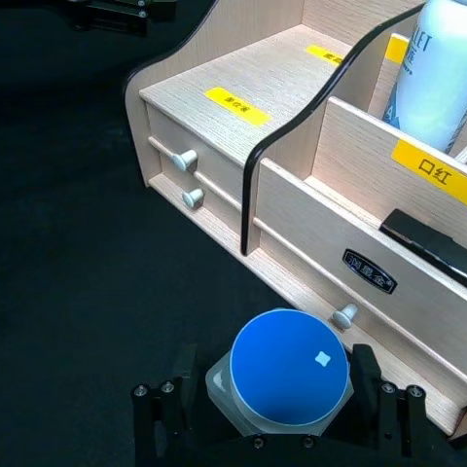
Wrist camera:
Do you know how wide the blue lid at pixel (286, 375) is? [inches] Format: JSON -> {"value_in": 2.1}
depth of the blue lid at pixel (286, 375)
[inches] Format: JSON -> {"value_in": 6.7}
